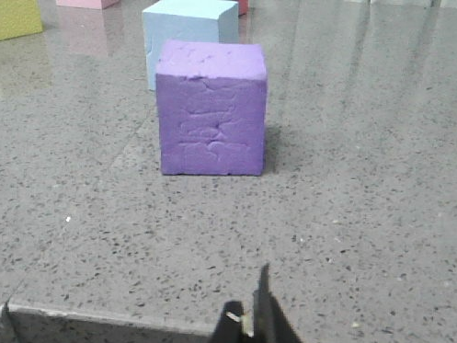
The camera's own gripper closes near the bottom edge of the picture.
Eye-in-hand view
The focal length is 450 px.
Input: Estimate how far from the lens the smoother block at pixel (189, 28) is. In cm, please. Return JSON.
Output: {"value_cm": 33.3}
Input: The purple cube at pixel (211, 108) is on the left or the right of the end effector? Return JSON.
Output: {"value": "left"}
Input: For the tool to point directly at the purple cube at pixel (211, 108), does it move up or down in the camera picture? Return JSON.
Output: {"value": "up"}
